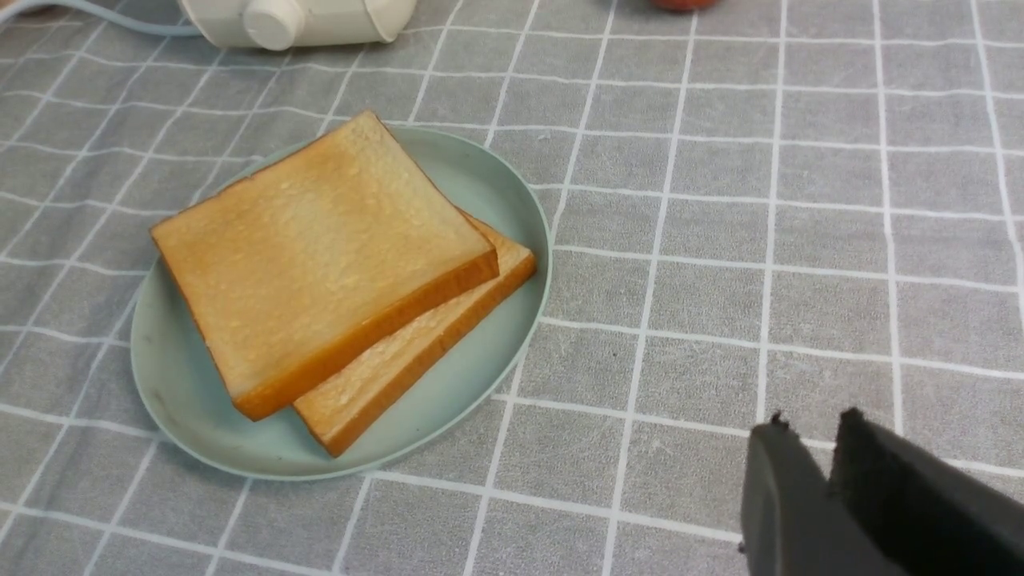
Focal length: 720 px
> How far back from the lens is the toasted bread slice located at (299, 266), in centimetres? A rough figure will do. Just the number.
29
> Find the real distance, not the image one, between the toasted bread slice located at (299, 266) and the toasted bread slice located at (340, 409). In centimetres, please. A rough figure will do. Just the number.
6
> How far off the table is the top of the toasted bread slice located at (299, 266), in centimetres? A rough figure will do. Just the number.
5
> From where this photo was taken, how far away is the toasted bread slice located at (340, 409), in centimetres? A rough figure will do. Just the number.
27
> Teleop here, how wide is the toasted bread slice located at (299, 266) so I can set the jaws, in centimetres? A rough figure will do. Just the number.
11
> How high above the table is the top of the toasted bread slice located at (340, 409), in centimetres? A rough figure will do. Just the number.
3
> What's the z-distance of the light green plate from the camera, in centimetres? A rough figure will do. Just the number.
32
